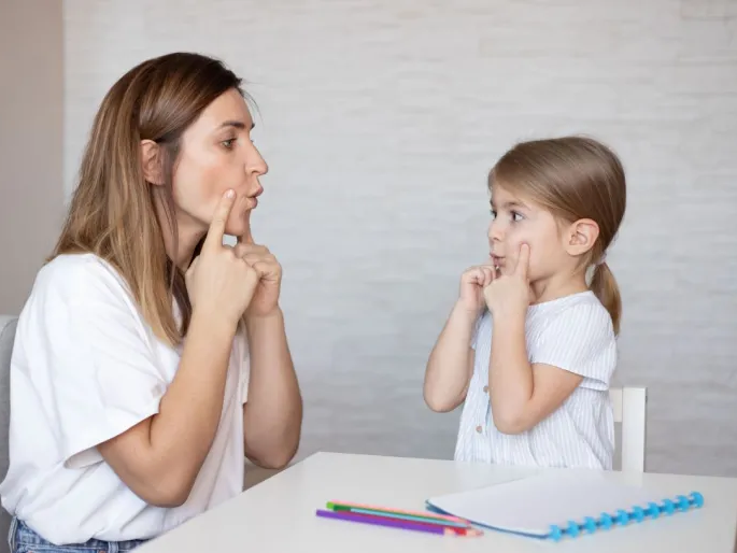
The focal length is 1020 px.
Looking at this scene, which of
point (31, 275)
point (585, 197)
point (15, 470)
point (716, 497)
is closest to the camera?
point (716, 497)

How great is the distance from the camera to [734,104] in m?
3.17

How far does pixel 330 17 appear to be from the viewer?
3333 mm

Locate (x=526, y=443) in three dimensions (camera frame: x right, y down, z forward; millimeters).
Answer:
(238, 252, 1533)

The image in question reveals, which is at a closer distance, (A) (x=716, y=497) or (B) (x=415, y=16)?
(A) (x=716, y=497)

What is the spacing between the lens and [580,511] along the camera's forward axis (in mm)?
1005

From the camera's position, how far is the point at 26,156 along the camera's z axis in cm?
309

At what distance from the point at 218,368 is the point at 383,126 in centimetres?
214

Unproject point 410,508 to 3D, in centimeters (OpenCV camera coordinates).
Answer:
(4, 24, 103)

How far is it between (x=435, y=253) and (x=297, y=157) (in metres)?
0.56

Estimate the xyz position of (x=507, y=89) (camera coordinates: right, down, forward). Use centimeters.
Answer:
(44, -60, 326)

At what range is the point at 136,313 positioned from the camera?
1.33 metres

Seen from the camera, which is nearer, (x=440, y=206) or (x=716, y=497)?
(x=716, y=497)

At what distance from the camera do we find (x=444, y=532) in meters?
0.94

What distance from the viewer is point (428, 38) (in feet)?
10.8

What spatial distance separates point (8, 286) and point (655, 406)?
202 cm

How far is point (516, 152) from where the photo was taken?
166cm

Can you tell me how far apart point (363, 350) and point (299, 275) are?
0.32 m

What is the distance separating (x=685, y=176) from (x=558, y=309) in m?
1.79

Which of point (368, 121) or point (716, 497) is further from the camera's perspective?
point (368, 121)

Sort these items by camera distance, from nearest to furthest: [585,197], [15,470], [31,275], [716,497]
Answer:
[716,497] → [15,470] → [585,197] → [31,275]

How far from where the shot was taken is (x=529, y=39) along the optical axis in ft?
10.6

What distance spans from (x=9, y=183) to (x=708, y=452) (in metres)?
2.29
